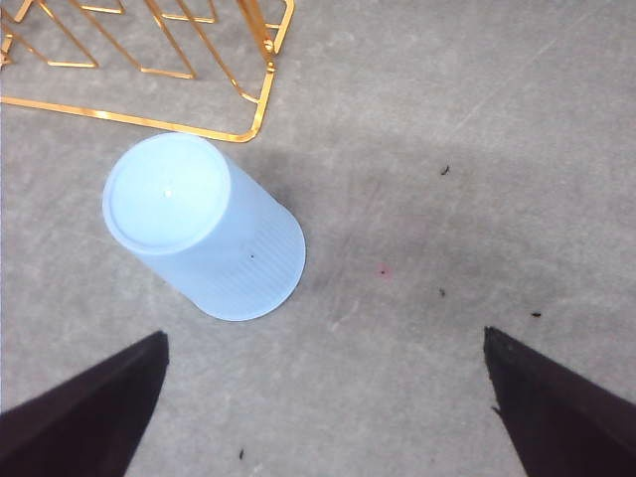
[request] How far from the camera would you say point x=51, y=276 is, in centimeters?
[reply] The distance between the lens and point x=51, y=276 is 30.4 centimeters.
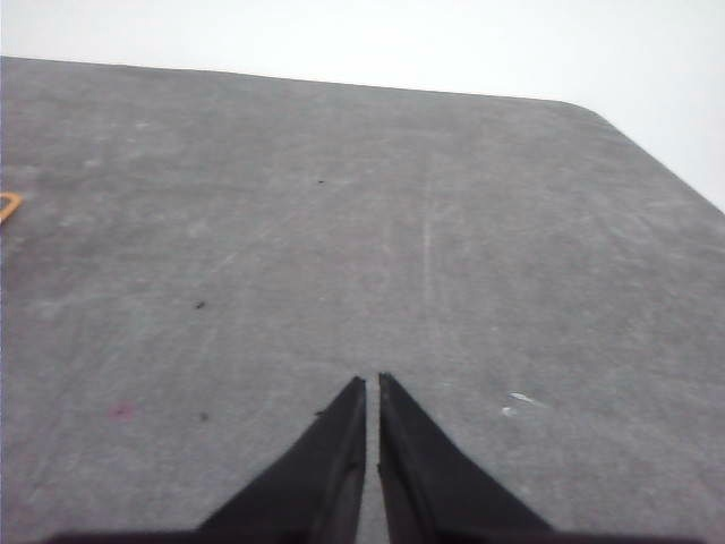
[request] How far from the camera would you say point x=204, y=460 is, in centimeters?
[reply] The distance between the lens and point x=204, y=460 is 21.8 centimeters.
